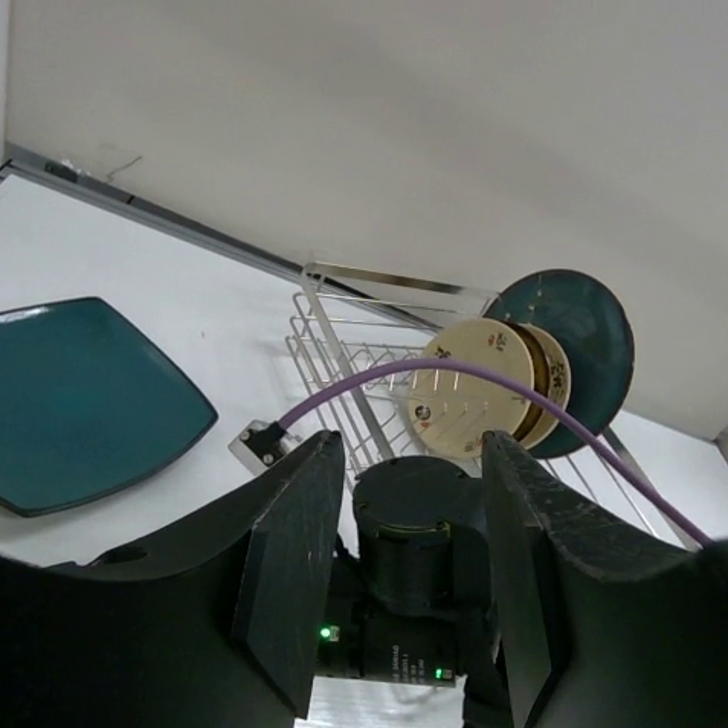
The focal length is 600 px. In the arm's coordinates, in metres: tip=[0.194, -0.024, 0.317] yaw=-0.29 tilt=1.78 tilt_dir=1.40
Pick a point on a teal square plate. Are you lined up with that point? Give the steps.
Teal square plate: pixel (64, 408)
Where the gripper would land if lowered straight down: below the image
Gap right in the image ≈ -0.147 m
Gap up in the image ≈ 0.228 m
Image right, in the arm's axes = (cos(yaw), sin(yaw)) = (cos(-0.29), sin(-0.29)) = (0.958, -0.286)
Image up, in the arm's axes = (-sin(yaw), cos(yaw)) = (0.286, 0.958)
Move = gap right · image right + gap up · image up = -0.147 · (0.958, -0.286) + 0.228 · (0.286, 0.958) = (-0.076, 0.260) m
Target = tip + move = (0.194, -0.024) + (-0.076, 0.260) = (0.118, 0.236) m
Length of the move = √((-0.076)² + 0.260²) = 0.271 m
Lined up (within 0.02 m)? 0.271 ≥ 0.02, so no
